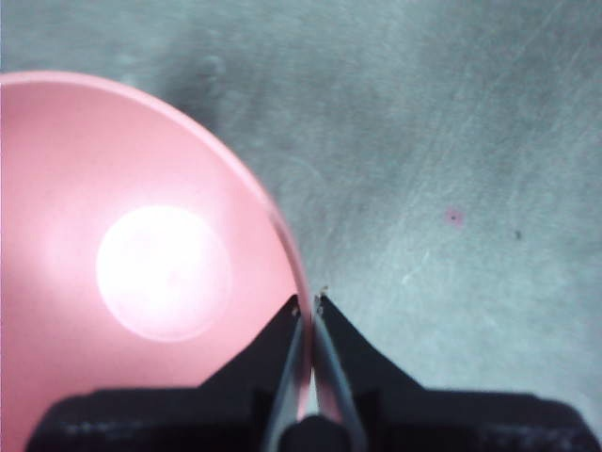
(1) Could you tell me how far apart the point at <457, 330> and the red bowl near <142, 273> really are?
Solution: 0.177 m
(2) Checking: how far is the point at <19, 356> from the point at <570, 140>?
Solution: 0.288 m
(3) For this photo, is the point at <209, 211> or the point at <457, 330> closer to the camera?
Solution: the point at <209, 211>
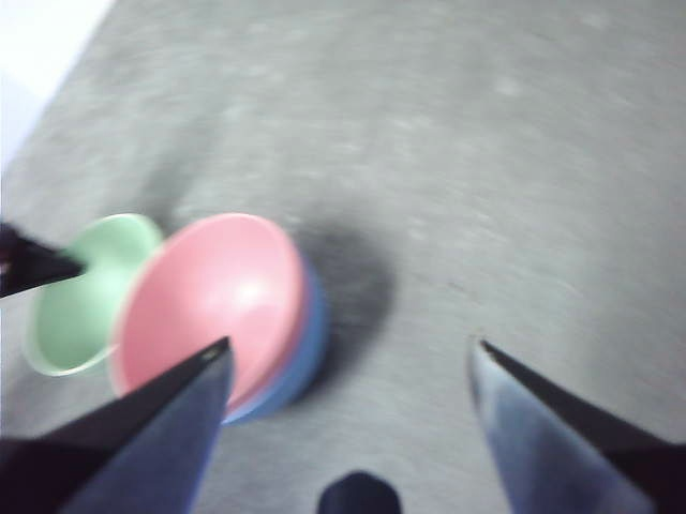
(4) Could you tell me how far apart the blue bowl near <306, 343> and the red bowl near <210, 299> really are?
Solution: 0.130 m
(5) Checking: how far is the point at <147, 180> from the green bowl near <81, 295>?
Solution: 0.172 m
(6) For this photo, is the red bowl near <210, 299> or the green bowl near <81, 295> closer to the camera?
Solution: the red bowl
